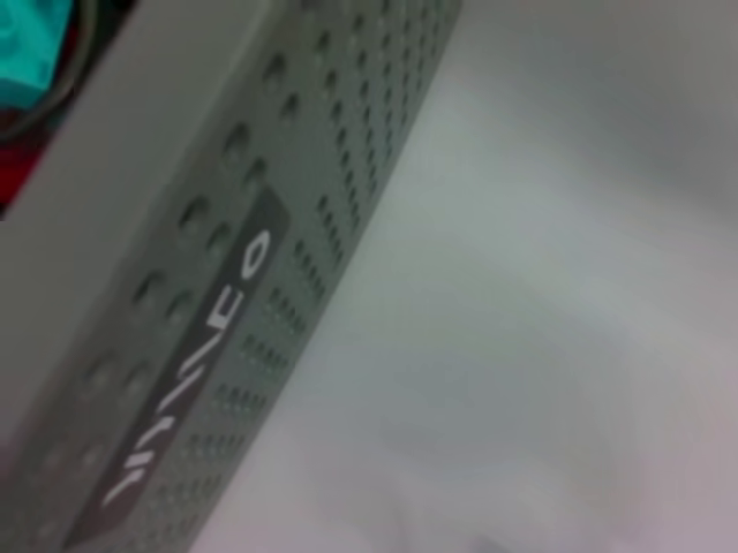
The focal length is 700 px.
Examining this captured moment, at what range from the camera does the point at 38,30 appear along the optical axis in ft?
0.499

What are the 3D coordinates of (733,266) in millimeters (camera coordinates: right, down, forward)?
(109, -4, 208)

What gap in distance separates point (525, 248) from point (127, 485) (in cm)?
14.1

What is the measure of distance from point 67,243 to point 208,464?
0.331 ft

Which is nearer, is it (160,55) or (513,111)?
(160,55)

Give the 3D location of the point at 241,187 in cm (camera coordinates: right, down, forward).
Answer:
(-1.6, -1.2, 9.2)

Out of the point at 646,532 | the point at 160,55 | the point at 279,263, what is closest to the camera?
the point at 160,55

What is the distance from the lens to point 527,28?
8.85 inches

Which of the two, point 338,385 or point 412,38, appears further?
point 338,385

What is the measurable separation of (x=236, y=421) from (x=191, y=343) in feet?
0.179

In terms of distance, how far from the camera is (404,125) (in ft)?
0.622

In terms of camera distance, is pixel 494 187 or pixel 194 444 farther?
pixel 494 187

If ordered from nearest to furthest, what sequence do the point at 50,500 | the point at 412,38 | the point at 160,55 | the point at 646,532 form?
1. the point at 160,55
2. the point at 50,500
3. the point at 412,38
4. the point at 646,532

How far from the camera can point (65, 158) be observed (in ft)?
0.187

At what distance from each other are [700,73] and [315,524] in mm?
179

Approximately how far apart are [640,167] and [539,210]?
3.3cm

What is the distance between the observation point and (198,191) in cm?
8.1

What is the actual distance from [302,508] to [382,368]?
1.80 inches

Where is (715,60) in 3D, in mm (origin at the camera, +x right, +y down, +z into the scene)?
(110, -69, 220)

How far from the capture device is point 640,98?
0.219 meters

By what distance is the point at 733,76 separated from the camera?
21.9 cm

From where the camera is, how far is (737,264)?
0.208 m

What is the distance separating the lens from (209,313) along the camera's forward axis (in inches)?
4.05
